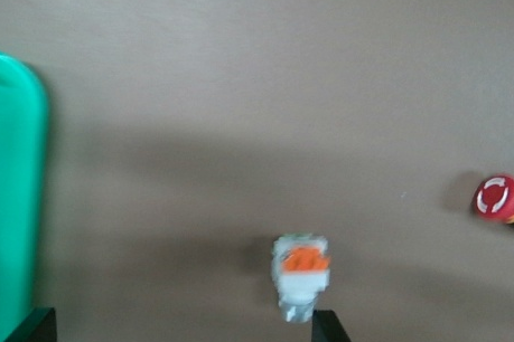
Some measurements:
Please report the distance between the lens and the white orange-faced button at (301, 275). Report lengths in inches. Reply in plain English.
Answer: Along the camera's viewing axis, the white orange-faced button at (301, 275) is 13.9 in out.
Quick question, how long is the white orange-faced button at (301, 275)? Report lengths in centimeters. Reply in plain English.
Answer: Lengthwise, the white orange-faced button at (301, 275) comes in at around 7.4 cm.
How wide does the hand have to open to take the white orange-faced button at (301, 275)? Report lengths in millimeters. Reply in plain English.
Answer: The physical width of the white orange-faced button at (301, 275) comes out to 46 mm.
